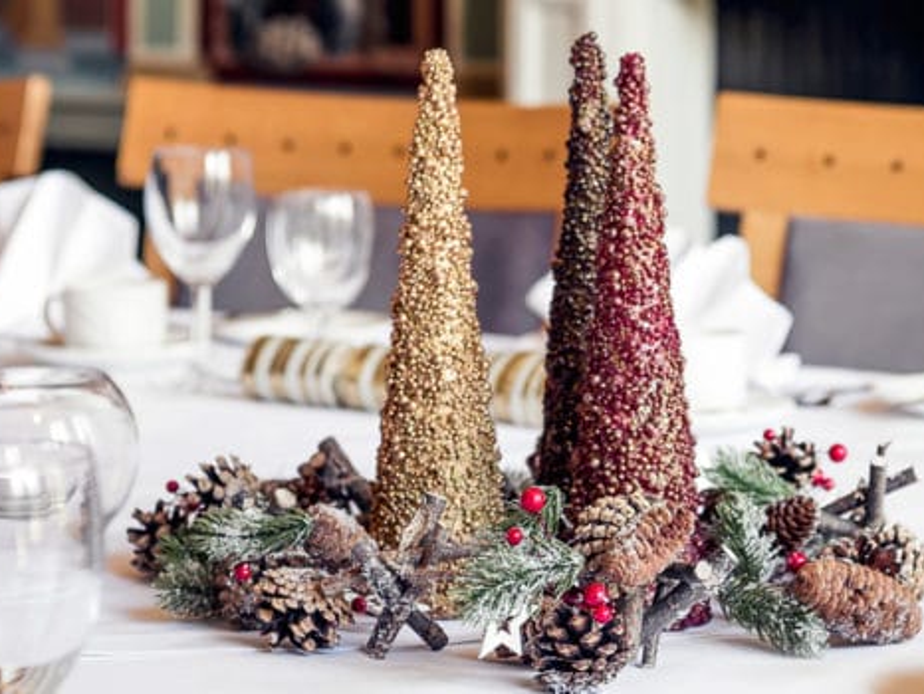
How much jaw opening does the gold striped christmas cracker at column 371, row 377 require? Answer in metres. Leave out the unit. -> 0.05
